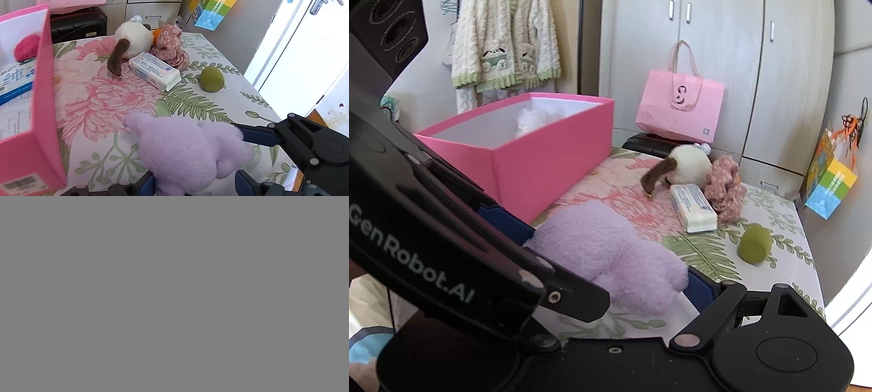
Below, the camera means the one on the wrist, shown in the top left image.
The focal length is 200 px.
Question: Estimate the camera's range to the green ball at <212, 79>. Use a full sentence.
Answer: From where the picture was taken, the green ball at <212, 79> is about 33.3 centimetres away.

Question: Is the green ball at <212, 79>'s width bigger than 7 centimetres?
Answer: No.

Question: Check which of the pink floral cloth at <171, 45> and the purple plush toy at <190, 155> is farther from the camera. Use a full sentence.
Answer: Looking at the pink floral cloth at <171, 45> and the purple plush toy at <190, 155>, the one further back is the pink floral cloth.

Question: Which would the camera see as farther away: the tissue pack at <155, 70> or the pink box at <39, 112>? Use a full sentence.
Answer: Of the tissue pack at <155, 70> and the pink box at <39, 112>, the one farther from the camera is the tissue pack.

